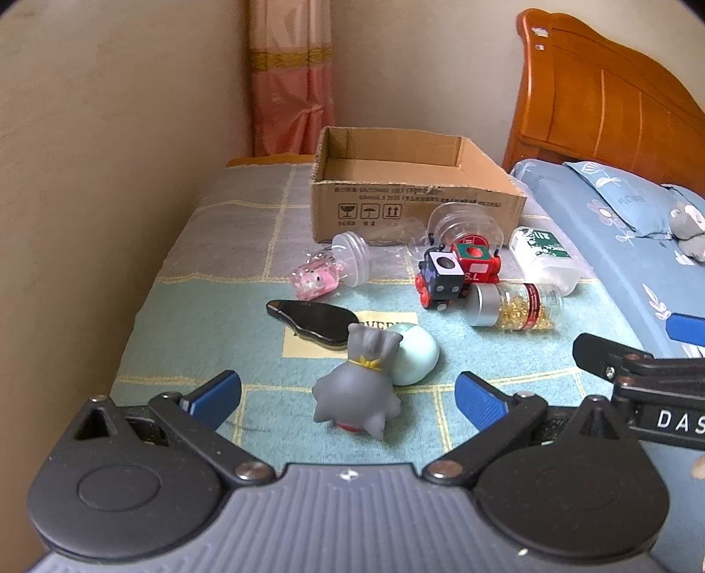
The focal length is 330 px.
[request] Is pixel (551, 52) at a shallower depth than pixel (229, 213)? True or false?
[reply] false
[request] For pixel (316, 80) and pixel (132, 383), which is farther from the camera?
[reply] pixel (316, 80)
[request] Estimate depth: pixel (354, 273). [inches] Round it.
[reply] 12 in
[request] From the camera, how far is pixel (354, 415) in inches? Round it.
[reply] 8 in
